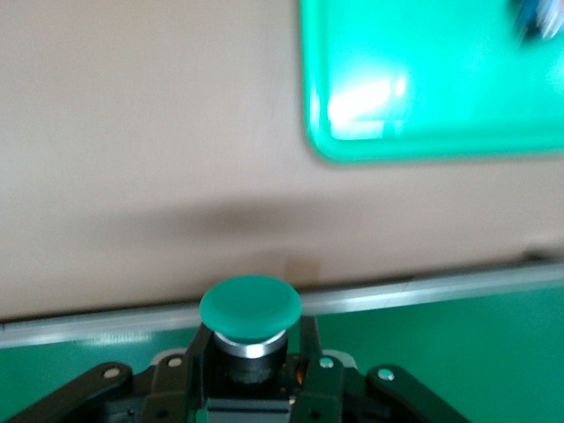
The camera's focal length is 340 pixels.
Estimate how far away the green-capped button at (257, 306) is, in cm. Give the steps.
True size: about 3.9 cm
Edge pixels: (200, 312), (301, 303)
Apparent size = sqrt((301 - 200)^2 + (312 - 303)^2) = 101 px
Depth = focal length * true size / apparent size = 340 * 3.9 / 101 = 13.1 cm
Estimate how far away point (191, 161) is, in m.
0.27
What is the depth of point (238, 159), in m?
0.27
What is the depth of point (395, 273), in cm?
28.7
